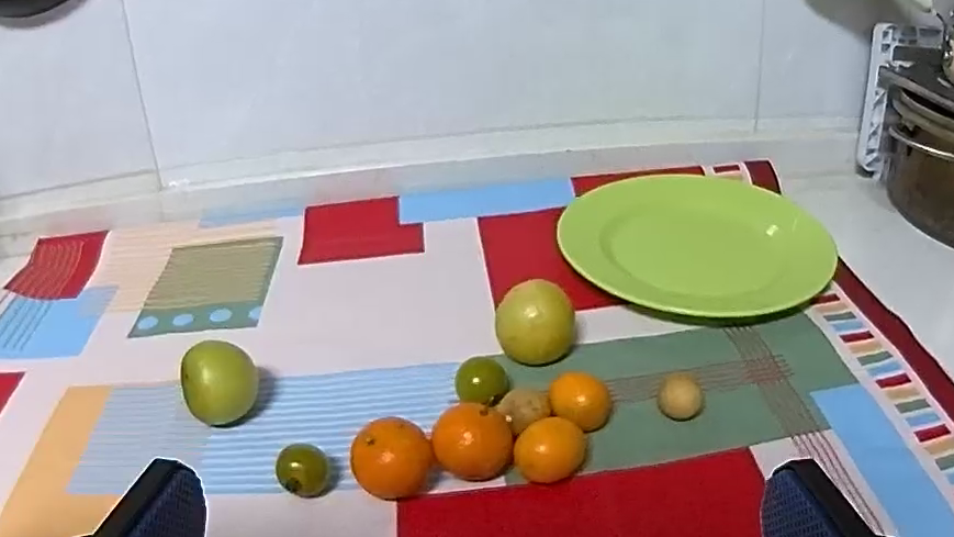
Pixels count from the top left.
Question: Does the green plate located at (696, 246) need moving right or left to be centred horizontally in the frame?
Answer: Left.

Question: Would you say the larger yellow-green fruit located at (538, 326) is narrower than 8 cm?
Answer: Yes.

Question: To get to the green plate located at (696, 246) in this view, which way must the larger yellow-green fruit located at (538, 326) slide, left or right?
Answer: Right.

